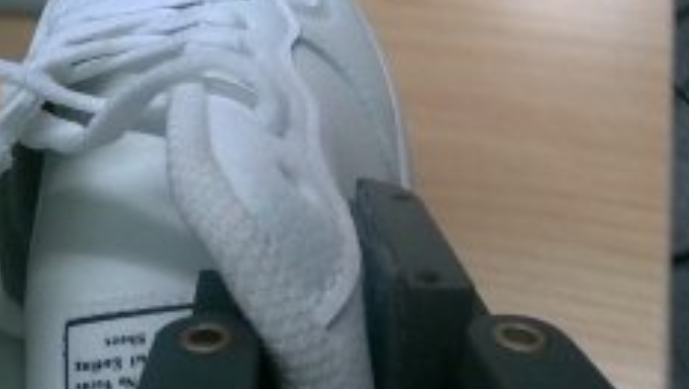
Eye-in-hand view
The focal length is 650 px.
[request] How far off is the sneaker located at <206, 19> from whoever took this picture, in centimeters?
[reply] 14.2 cm or so.
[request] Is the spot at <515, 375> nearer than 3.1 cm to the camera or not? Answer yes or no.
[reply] no
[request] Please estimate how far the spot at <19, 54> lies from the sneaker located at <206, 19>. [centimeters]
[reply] 22.0 cm
